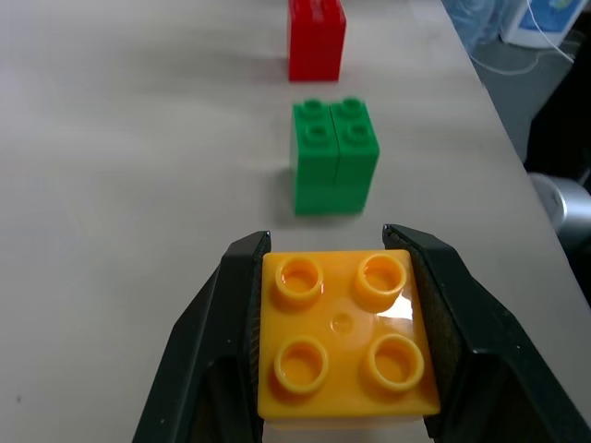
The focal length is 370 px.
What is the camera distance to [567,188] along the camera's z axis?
0.326m

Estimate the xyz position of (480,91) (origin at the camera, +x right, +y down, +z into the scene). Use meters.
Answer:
(0.116, -0.082, 0.226)

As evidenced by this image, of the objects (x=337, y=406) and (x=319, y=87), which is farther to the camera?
(x=319, y=87)

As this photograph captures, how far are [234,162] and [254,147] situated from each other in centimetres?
1.5

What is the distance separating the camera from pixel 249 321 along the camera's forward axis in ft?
0.218

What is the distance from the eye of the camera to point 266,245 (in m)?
0.094

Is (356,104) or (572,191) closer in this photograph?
(356,104)

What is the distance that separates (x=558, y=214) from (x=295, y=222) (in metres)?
0.272

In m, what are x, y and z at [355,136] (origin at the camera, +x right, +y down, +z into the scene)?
(0.023, -0.032, 0.137)

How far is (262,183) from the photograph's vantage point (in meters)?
0.171

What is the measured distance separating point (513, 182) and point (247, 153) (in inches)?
5.28

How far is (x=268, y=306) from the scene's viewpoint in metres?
0.076

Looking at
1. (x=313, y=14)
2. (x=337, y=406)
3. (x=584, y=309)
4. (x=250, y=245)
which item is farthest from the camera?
(x=313, y=14)

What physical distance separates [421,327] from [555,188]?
33.0 centimetres

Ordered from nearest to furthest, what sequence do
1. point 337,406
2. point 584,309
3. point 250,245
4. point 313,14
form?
point 337,406
point 250,245
point 584,309
point 313,14

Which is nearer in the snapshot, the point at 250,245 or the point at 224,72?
the point at 250,245

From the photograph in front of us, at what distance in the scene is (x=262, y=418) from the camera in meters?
0.067

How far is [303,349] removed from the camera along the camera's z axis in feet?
0.227

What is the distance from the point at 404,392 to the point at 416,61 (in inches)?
9.21

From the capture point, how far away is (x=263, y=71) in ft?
0.744

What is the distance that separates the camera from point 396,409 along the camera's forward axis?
6.5 cm

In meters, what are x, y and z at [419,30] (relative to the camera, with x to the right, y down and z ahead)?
(0.093, -0.144, 0.271)

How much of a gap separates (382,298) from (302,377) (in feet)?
0.072
